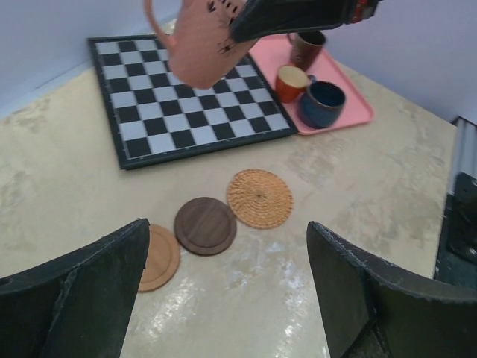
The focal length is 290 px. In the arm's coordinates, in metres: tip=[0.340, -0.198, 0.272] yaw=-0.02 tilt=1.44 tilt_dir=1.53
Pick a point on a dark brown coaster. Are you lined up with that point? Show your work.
Dark brown coaster: at (204, 224)
Spot straight below the gripper: (201, 317)
Offset right in the picture ~ -0.004 m
Offset up in the picture ~ 0.122 m
Picture right, in the arm's axes = (cos(yaw), sin(yaw)) = (cos(-0.02), sin(-0.02)) = (1.000, -0.020)
Picture up, in the arm's axes = (-sin(yaw), cos(yaw)) = (0.020, 1.000)
Move = offset right * picture right + offset up * picture up = -0.004 * (1.000, -0.020) + 0.122 * (0.020, 1.000) = (-0.002, 0.122) m
Goal = tip + move = (0.340, -0.198) + (-0.002, 0.122) = (0.338, -0.076) m
Length of the move = sqrt((-0.002)**2 + 0.122**2) = 0.122 m
Lined up (within 0.02 m)? 0.122 >= 0.02, so no
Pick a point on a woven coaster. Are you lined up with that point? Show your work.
Woven coaster: at (258, 197)
Spot straight below the gripper: (201, 317)
Offset right in the picture ~ 0.078 m
Offset up in the picture ~ 0.176 m
Picture right, in the arm's axes = (cos(yaw), sin(yaw)) = (cos(-0.02), sin(-0.02)) = (1.000, -0.020)
Picture up, in the arm's axes = (-sin(yaw), cos(yaw)) = (0.020, 1.000)
Move = offset right * picture right + offset up * picture up = 0.078 * (1.000, -0.020) + 0.176 * (0.020, 1.000) = (0.082, 0.174) m
Goal = tip + move = (0.340, -0.198) + (0.082, 0.174) = (0.422, -0.024) m
Length of the move = sqrt(0.082**2 + 0.174**2) = 0.192 m
Lined up (within 0.02 m)? 0.192 >= 0.02, so no
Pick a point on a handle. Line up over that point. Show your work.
Handle: at (168, 41)
Spot straight below the gripper: (201, 317)
Offset right in the picture ~ -0.052 m
Offset up in the picture ~ 0.161 m
Picture right, in the arm's axes = (cos(yaw), sin(yaw)) = (cos(-0.02), sin(-0.02)) = (1.000, -0.020)
Picture up, in the arm's axes = (-sin(yaw), cos(yaw)) = (0.020, 1.000)
Move = offset right * picture right + offset up * picture up = -0.052 * (1.000, -0.020) + 0.161 * (0.020, 1.000) = (-0.049, 0.162) m
Goal = tip + move = (0.340, -0.198) + (-0.049, 0.162) = (0.291, -0.036) m
Length of the move = sqrt((-0.049)**2 + 0.162**2) = 0.169 m
Lined up already (within 0.02 m)? 0.169 >= 0.02, so no
